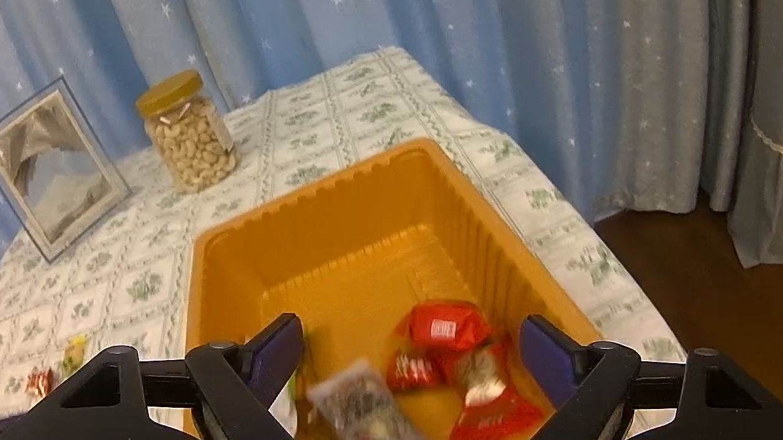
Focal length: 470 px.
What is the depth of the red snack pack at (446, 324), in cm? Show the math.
Physical size ≈ 2.9 cm
Endpoints: (445, 349), (447, 301)
Apparent size = √((447 - 445)² + (349 - 301)²) = 48 px
Distance from the camera = focal length · physical size / apparent size = 470 · 2.9 / 48 = 28.4 cm
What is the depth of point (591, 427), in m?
0.063
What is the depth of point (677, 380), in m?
0.078
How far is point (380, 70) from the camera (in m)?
0.693
